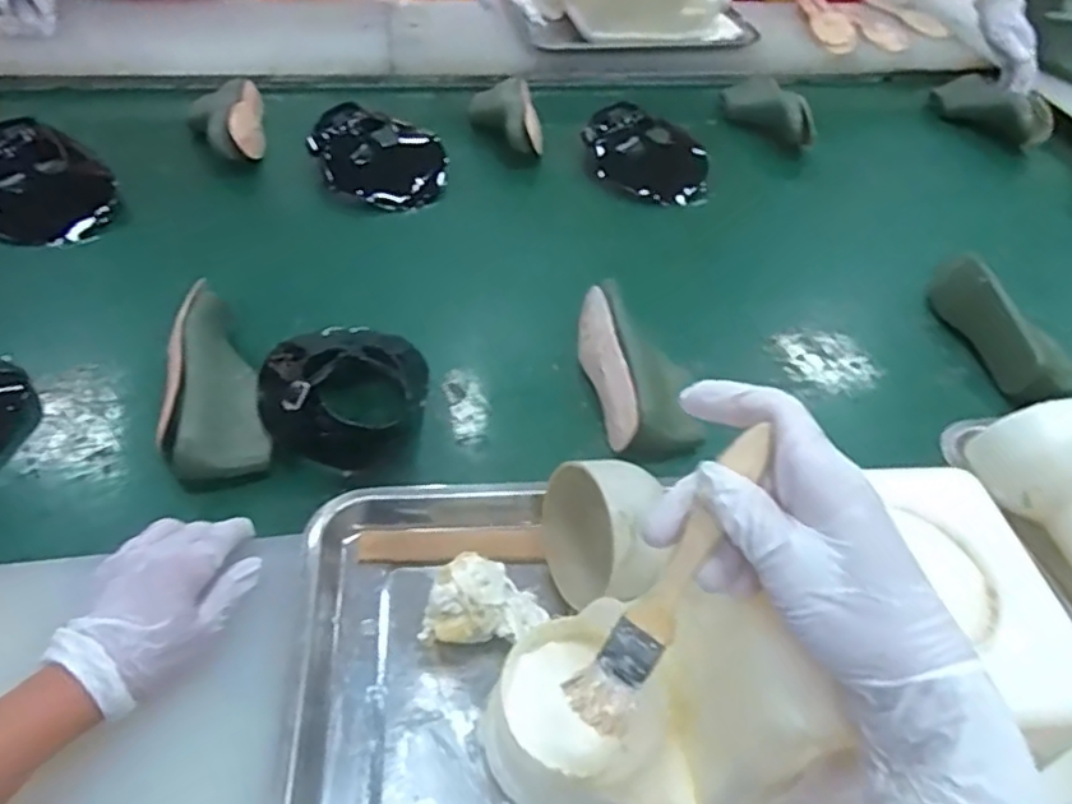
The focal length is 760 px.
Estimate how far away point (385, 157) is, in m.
0.93
